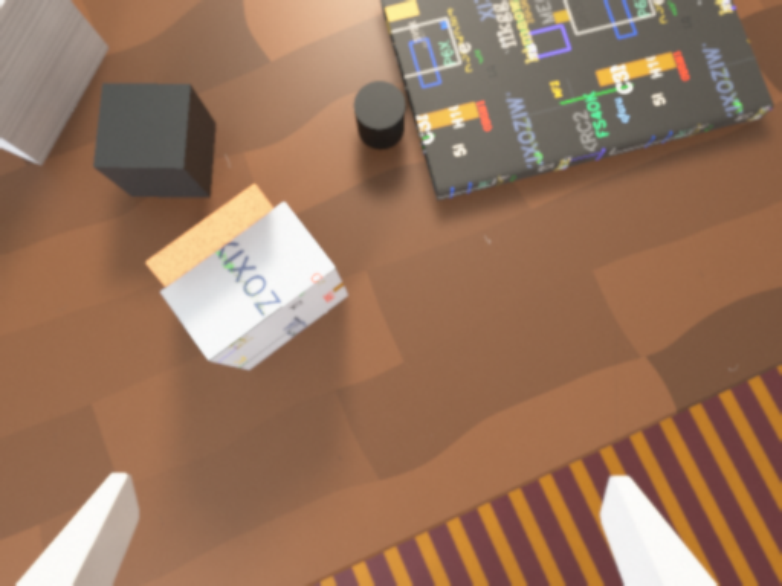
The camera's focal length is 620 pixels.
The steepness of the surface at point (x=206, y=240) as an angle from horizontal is 21 deg.
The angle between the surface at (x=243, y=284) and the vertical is 90 deg.
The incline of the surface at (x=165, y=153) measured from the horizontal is 0 deg.
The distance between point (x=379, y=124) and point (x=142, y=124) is 0.11 m.
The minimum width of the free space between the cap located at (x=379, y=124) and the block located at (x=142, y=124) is 0.07 m.
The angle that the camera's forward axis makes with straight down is 10 deg.
